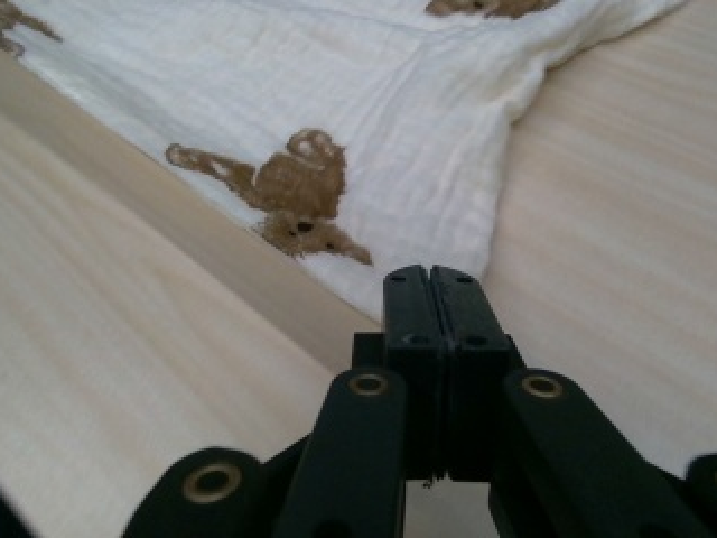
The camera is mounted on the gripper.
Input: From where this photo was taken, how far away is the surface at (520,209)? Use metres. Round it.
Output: In this image, the depth of the surface at (520,209) is roughly 0.17 m.
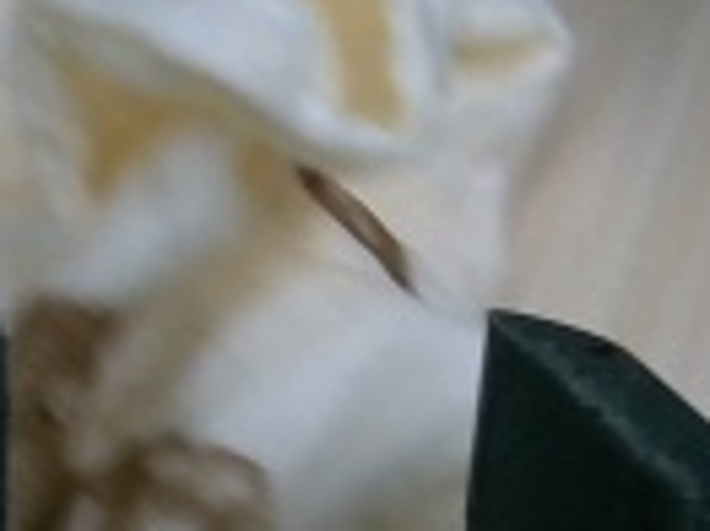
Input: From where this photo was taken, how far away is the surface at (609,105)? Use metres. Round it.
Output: In this image, the depth of the surface at (609,105) is roughly 0.22 m.
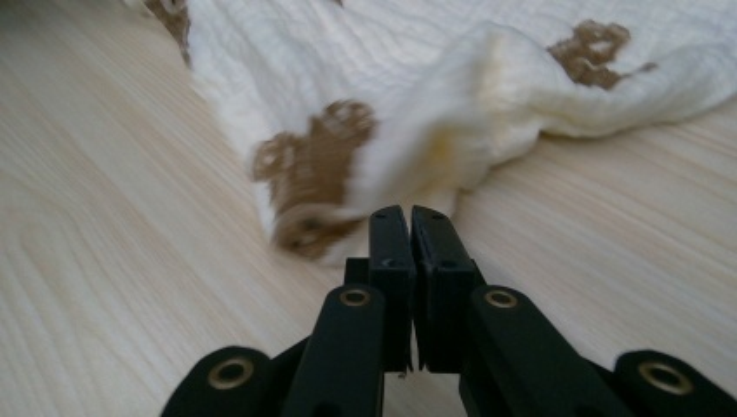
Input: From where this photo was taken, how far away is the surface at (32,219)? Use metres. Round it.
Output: In this image, the depth of the surface at (32,219) is roughly 0.16 m.
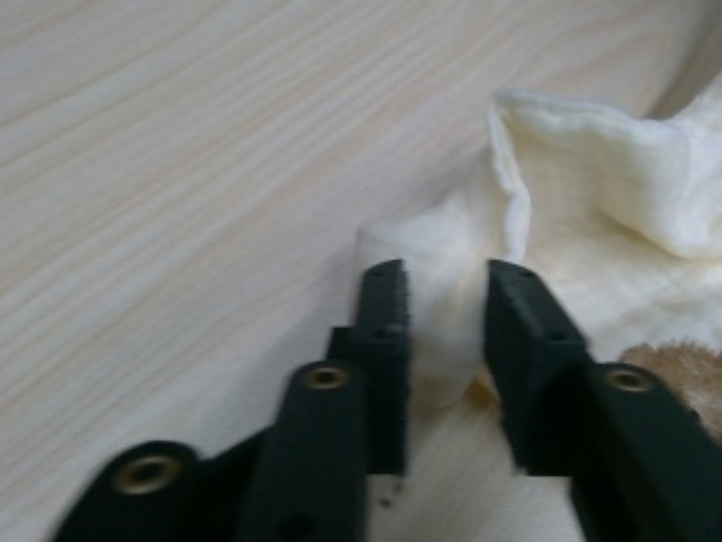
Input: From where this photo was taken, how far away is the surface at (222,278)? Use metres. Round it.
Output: In this image, the depth of the surface at (222,278) is roughly 0.14 m.
